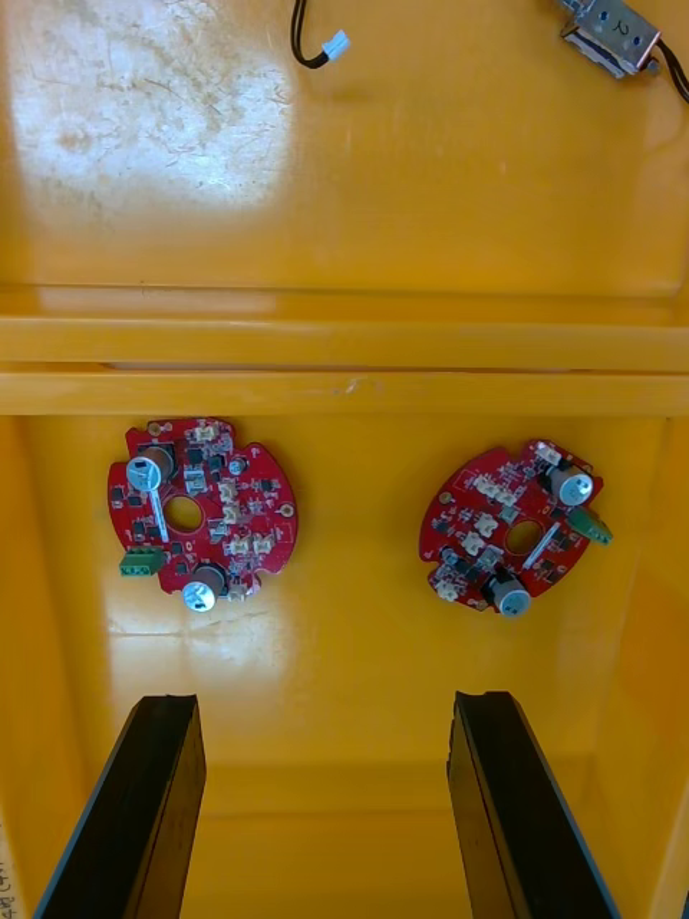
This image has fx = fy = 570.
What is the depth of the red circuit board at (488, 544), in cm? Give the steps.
Real size ≈ 9.2 cm
Endpoints: (439, 594), (576, 457)
Size in pixels = √((576 − 439)² + (594 − 457)²) = 194 px
Depth = focal length × real size / size in pixels = 570 × 9.2 / 194 = 27.0 cm
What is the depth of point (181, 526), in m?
0.268
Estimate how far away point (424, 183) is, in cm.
22.8
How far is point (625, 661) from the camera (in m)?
0.303
